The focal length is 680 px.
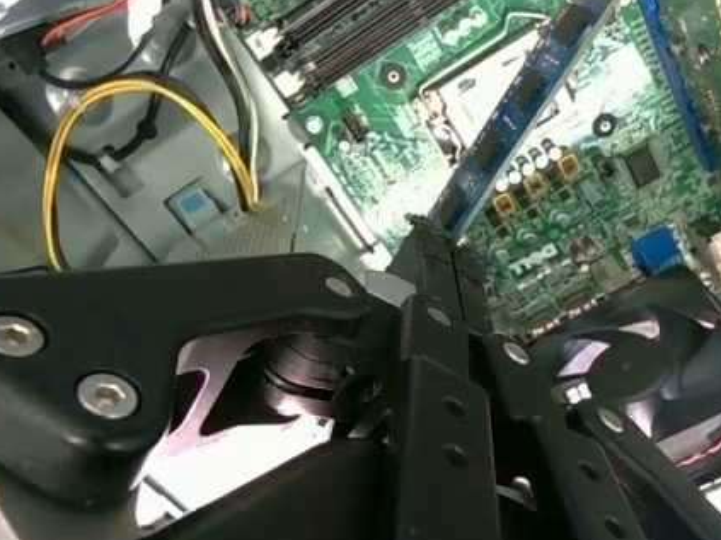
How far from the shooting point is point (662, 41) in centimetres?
30.3

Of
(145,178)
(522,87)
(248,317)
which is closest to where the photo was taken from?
(248,317)

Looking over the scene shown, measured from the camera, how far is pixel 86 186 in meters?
0.35

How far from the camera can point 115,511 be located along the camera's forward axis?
0.238 ft

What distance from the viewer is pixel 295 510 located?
0.07 metres

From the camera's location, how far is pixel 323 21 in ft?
0.99

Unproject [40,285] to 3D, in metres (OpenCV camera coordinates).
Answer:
(-0.039, 0.002, 0.084)

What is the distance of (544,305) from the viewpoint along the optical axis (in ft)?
1.23

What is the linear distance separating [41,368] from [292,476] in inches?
1.17

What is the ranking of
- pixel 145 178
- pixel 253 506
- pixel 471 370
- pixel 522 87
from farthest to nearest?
pixel 145 178 → pixel 522 87 → pixel 471 370 → pixel 253 506

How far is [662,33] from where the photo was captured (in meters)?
0.30

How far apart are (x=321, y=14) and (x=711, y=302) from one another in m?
0.21

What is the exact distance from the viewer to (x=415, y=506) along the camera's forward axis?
0.07 metres

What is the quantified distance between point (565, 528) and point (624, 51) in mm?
286

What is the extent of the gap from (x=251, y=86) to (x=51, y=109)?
0.10 meters

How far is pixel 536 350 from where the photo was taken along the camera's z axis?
319 mm

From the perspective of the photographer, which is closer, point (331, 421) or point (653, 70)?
point (331, 421)

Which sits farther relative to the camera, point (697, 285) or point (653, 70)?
point (653, 70)

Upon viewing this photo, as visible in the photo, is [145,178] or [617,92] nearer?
[617,92]

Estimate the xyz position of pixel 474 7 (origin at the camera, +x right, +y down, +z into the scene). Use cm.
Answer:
(5.0, -11.5, 30.3)

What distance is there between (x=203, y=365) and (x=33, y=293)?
0.077 feet

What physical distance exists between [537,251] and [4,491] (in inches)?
12.56

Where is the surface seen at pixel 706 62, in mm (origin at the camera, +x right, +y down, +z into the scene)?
(138, -83, 269)
